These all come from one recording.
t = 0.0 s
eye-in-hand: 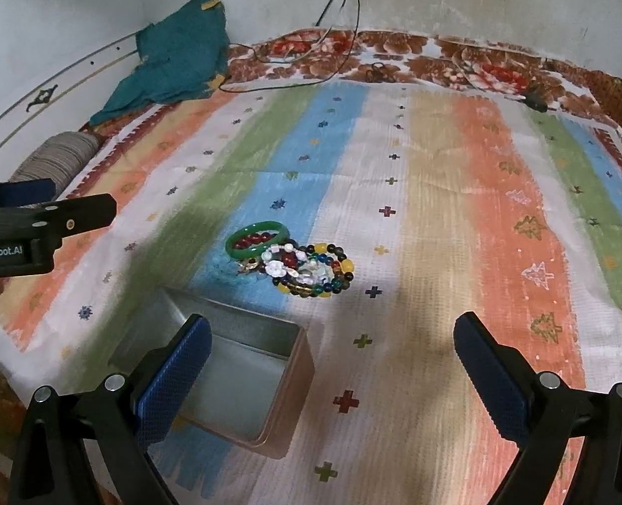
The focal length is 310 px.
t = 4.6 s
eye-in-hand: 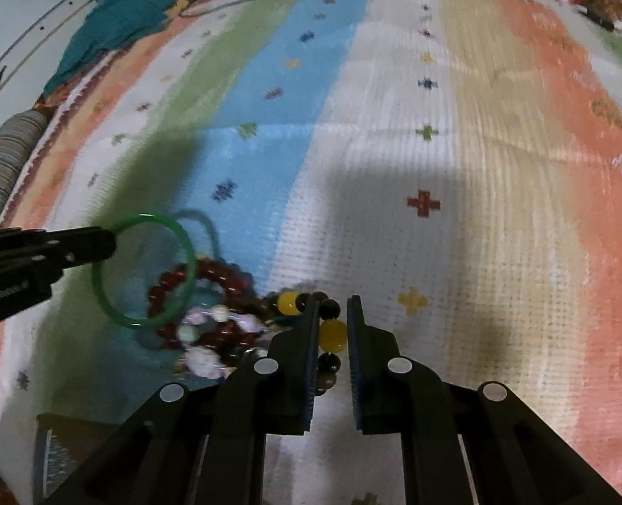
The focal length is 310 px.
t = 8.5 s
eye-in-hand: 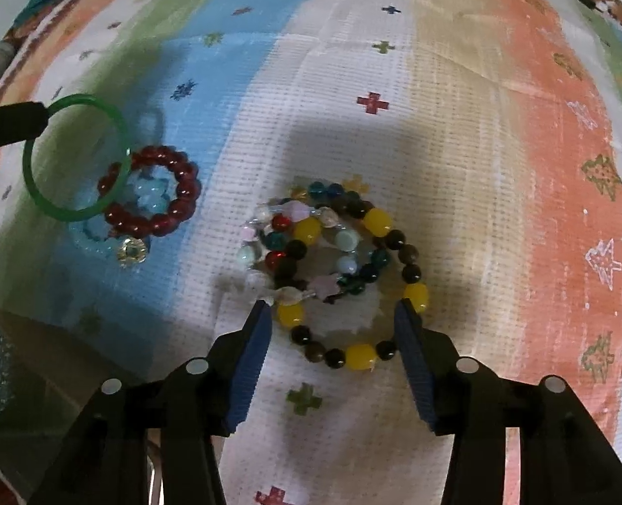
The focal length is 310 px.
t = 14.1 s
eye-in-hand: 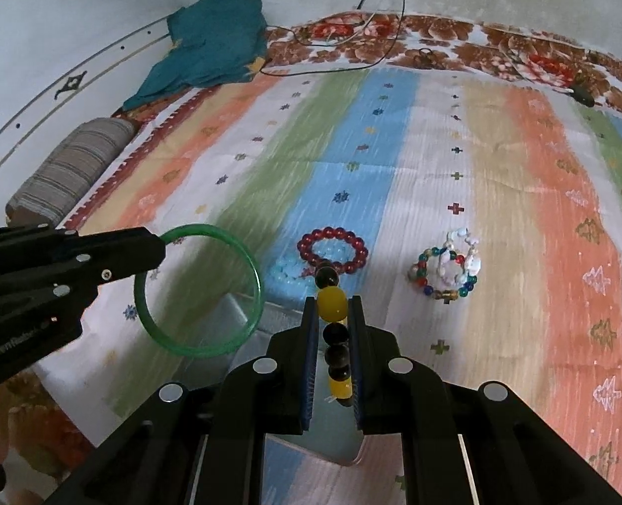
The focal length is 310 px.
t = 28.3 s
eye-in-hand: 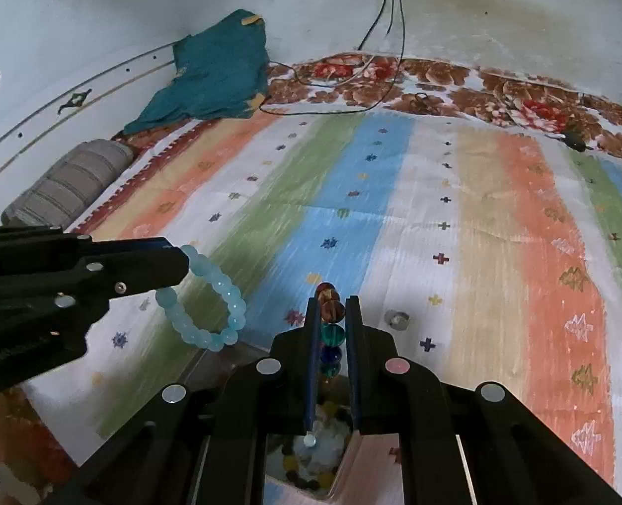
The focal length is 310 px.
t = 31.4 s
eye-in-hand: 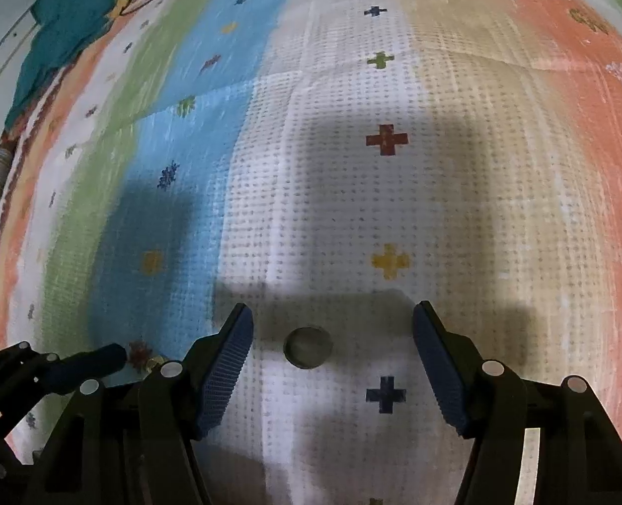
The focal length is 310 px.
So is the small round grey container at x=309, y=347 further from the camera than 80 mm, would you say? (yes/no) Yes.
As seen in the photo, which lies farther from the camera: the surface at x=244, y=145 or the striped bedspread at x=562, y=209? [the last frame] surface at x=244, y=145
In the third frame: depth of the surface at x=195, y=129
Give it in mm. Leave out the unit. 183
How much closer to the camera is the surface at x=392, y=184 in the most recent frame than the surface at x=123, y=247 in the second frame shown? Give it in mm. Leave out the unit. 90
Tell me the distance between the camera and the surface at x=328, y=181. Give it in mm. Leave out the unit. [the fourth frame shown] 408
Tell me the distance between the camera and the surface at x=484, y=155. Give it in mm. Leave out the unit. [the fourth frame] 382
